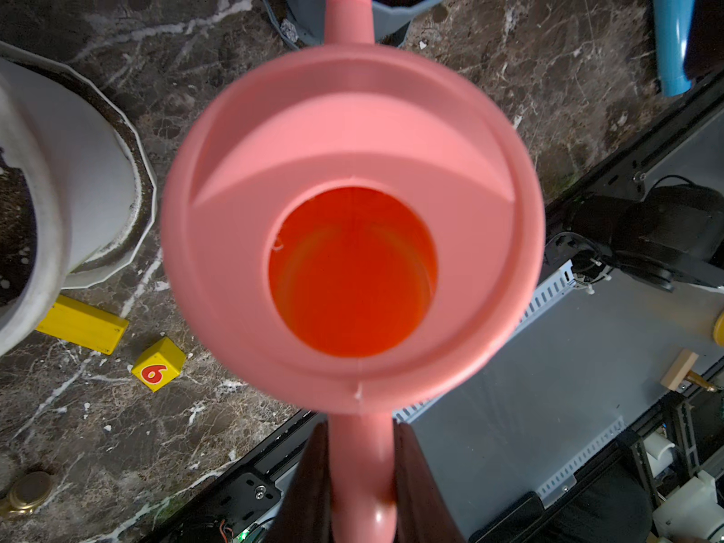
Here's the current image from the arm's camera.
Work out how far point 152,262 is from the camera's viewpoint. Use mm. No need to be exact. Return JSON. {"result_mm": 277}
What is the distance between the camera and point 531,477 in mm? No need to be exact. Return JSON. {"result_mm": 551}
whether point 78,122 is farther from the viewer than point 591,439
Return JSON. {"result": false}
Please report the distance between the lens and point 478,361. Use mm. No need to be exact. Return JSON. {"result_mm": 62}
What is the Euclidean distance between point 591,439 and point 462,29 in mm? No need to be exact. Return JSON. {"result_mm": 669}
